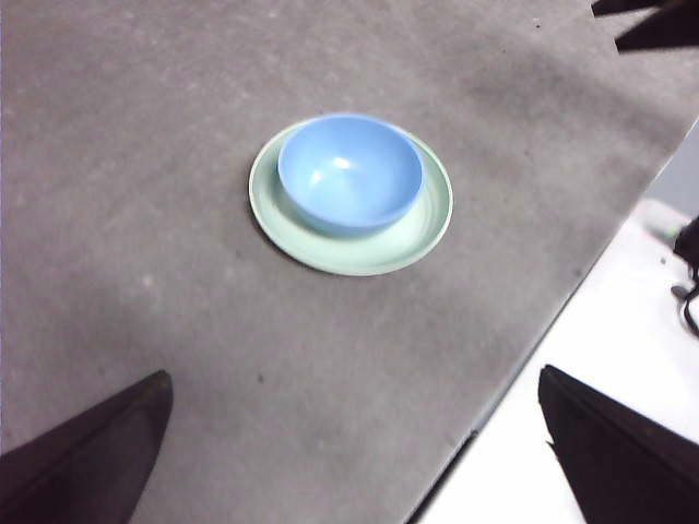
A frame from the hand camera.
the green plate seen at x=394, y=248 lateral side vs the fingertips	right
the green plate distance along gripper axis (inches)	13.6
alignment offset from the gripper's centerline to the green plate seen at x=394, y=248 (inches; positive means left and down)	-1.4, 3.3
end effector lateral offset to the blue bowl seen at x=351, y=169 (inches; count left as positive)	0.3
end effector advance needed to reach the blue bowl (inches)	16.3
